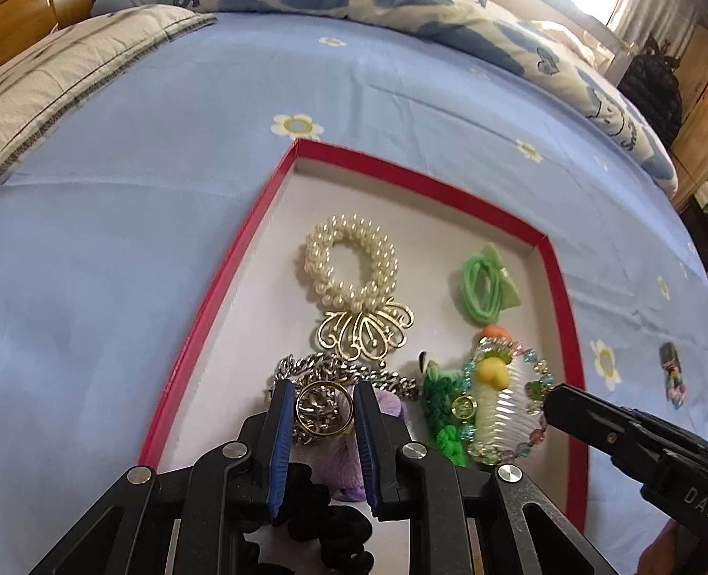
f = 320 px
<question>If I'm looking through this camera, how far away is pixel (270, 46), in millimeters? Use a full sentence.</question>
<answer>From where the picture was taken, pixel (270, 46) is about 362 millimeters away.</answer>
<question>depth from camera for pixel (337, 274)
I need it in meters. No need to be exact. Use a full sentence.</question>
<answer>Pixel (337, 274) appears at a camera distance of 0.18 meters.</answer>
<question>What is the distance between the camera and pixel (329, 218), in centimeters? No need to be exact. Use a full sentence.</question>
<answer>Along the camera's viewing axis, pixel (329, 218) is 19 centimeters out.</answer>
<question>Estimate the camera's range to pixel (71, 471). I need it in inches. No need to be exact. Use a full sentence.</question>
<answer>From the viewpoint of this photo, pixel (71, 471) is 3 inches away.</answer>
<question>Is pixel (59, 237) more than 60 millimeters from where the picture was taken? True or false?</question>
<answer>true</answer>
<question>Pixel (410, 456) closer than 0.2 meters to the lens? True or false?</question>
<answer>true</answer>
